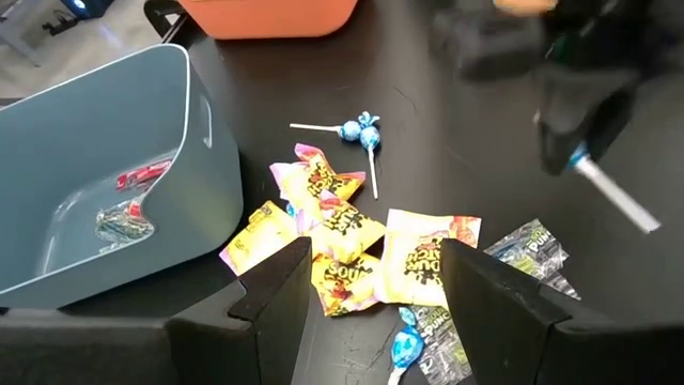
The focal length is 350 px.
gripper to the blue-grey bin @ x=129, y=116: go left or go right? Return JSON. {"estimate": "left"}
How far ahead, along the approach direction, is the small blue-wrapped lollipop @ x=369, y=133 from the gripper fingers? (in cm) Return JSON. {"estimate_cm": 25.0}
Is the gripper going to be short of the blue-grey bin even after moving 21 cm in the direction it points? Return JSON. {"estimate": true}
